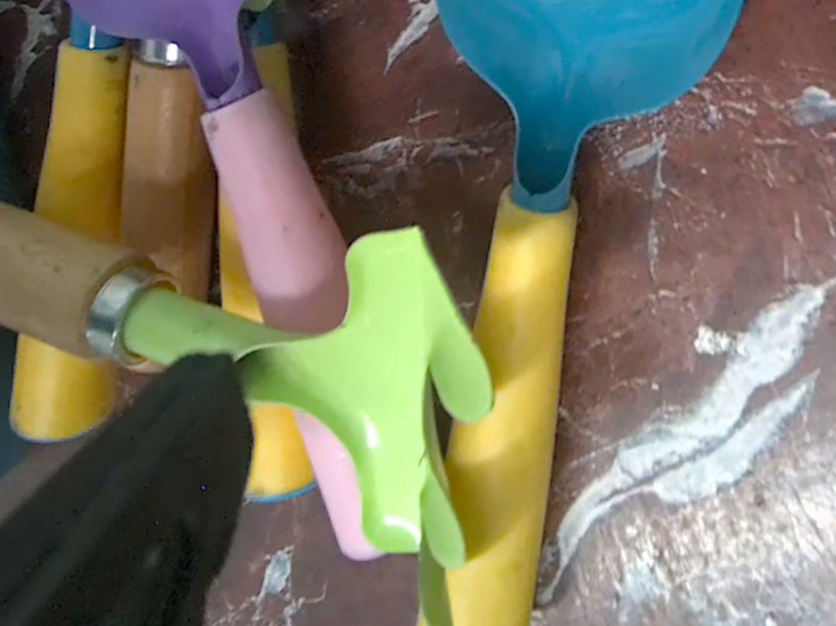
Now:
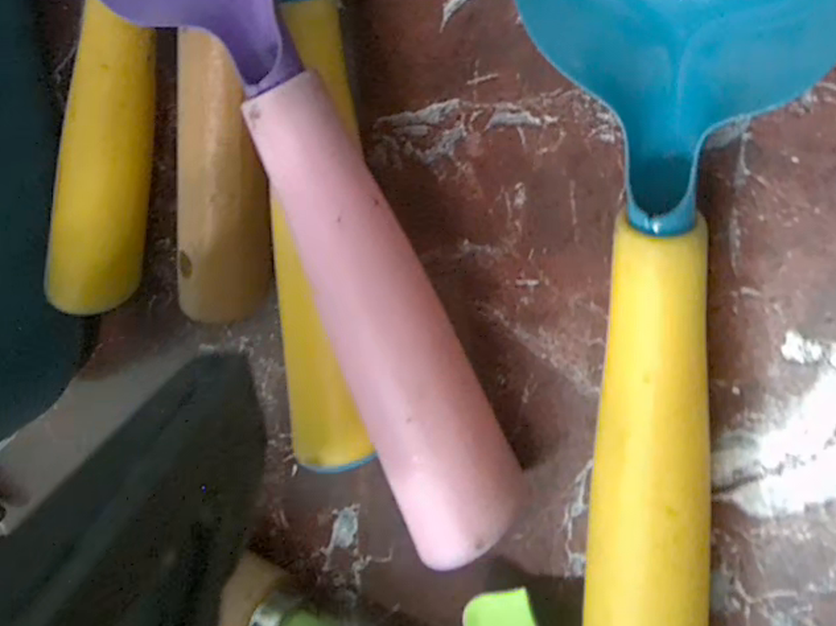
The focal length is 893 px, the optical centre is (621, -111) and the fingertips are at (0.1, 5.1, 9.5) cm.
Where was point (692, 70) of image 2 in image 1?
[582, 73]
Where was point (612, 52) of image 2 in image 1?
[514, 53]
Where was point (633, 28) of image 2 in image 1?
[534, 33]
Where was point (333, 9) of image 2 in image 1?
[284, 57]
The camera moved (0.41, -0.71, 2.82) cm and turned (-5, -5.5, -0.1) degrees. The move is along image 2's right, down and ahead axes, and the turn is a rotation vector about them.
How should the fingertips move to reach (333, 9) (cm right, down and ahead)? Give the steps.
In image 1: (284, 57)
Lens distortion: small
Without the rotation = (284, 57) rotated by (5, 5.5, 0.1) degrees = (382, -27)
Parallax in x = 382 - 333 = 49 px
Pixels from centre = 382 - 621 = -239 px
Depth = (focal length * move right - pixels from centre * move ahead) / parallax = (893 * 0.41 - (-239) * 2.82) / 49 = (366.13 - (-673.98)) / 49 = 1040.11 / 49 = 21.2 cm
Right of the camera ≈ -6.8 cm
Down from the camera ≈ 2.7 cm
Offset = (right, down, depth) - fingertips = (-6.8, 2.7, 21.2) - (0.1, 5.1, 9.5) = (-6.9, -2.4, 11.7) cm
Would the fingertips close on that exact spot? no
